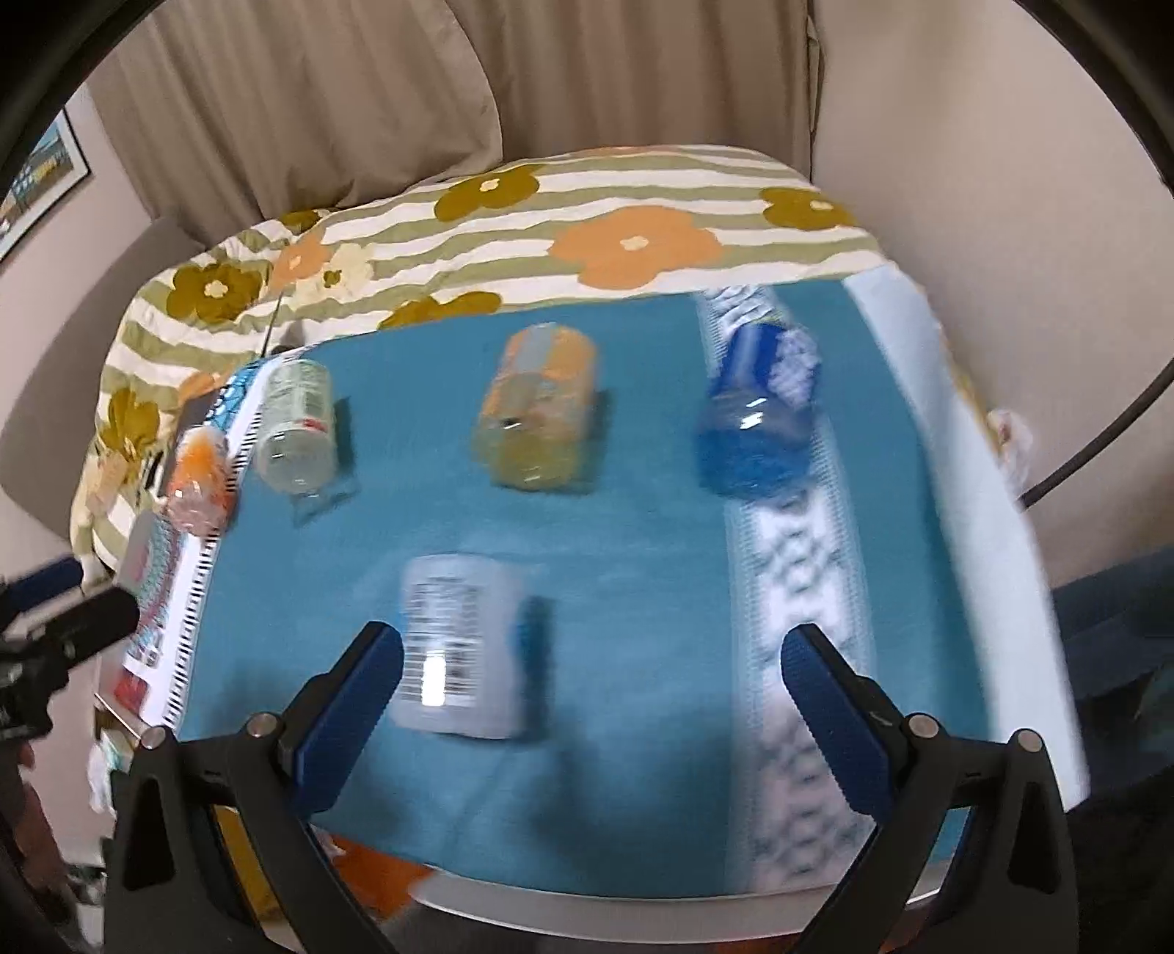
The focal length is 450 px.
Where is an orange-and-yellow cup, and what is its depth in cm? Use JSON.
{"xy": [536, 419], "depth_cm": 22.0}
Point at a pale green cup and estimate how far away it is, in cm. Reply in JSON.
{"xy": [298, 426], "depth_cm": 25.2}
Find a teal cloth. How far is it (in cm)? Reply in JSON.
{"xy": [632, 558], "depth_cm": 23.8}
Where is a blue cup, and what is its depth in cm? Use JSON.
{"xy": [760, 412], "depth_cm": 20.0}
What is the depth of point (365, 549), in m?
0.263
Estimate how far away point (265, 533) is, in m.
0.283
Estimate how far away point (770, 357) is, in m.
0.213
